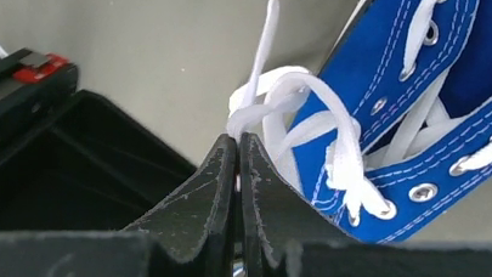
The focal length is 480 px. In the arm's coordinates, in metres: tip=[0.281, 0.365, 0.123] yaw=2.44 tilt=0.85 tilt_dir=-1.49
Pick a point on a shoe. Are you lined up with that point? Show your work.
Shoe: at (490, 34)
Spot straight below the gripper: (329, 95)
Offset right in the image ~ 0.053 m
Offset up in the image ~ 0.032 m
Image right, in the arm's axes = (cos(yaw), sin(yaw)) = (cos(2.44), sin(2.44)) = (-0.764, 0.645)
Image up, in the arm's axes = (-sin(yaw), cos(yaw)) = (-0.645, -0.764)
Move = offset right * image right + offset up * image up = 0.053 * (-0.764, 0.645) + 0.032 * (-0.645, -0.764) = (-0.061, 0.010) m
New position = tip + move = (0.281, 0.365) + (-0.061, 0.010) = (0.220, 0.375) m
Length of the move = sqrt((-0.061)**2 + 0.010**2) = 0.062 m
Lined up (within 0.02 m)? 0.062 >= 0.02, so no
